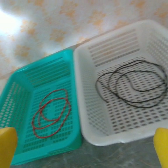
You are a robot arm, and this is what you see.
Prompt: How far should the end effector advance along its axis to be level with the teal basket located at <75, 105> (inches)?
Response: 6.8in.

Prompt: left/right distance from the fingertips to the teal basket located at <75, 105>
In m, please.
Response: Left 0.021m.

